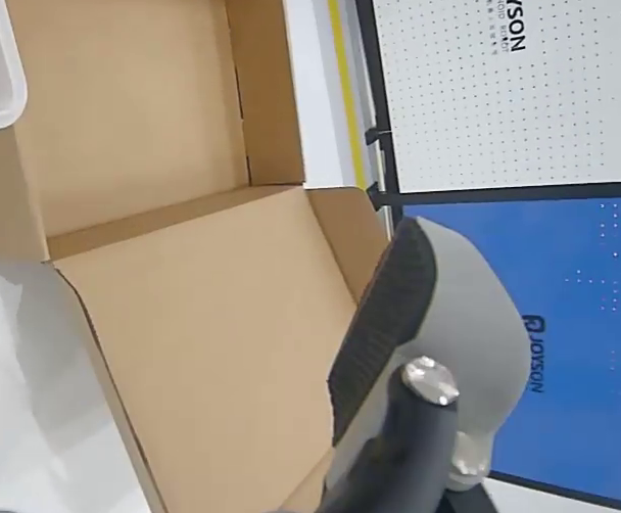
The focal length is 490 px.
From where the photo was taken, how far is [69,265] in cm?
26.3

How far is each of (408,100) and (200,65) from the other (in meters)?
1.85

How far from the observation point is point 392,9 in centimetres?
197.7

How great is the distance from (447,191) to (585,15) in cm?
82.1

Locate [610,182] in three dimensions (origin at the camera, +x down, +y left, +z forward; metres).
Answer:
(-0.272, -1.084, 2.102)

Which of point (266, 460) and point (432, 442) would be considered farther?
point (266, 460)

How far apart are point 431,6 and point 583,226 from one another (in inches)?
41.62

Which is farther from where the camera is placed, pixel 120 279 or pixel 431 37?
pixel 431 37

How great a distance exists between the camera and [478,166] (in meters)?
2.24

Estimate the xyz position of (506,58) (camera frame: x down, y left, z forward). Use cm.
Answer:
(-72.5, -71.7, 198.1)

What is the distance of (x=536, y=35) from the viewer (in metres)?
1.91

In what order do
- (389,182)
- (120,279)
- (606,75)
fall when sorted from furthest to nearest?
1. (389,182)
2. (606,75)
3. (120,279)

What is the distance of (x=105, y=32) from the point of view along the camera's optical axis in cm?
34.1

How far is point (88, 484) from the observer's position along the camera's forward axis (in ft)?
1.22

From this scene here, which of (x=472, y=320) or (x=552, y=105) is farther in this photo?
(x=552, y=105)

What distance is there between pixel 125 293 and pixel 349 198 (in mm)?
258

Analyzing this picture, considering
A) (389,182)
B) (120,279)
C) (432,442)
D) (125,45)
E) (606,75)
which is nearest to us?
(432,442)

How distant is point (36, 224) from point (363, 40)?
2043mm

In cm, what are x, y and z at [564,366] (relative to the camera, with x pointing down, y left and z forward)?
(48.0, -107.6, 254.6)

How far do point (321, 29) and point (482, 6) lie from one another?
1.908 feet

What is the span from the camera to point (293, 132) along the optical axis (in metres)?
0.50

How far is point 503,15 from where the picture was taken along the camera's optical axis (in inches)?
74.94

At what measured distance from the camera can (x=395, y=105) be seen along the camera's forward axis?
2173 millimetres
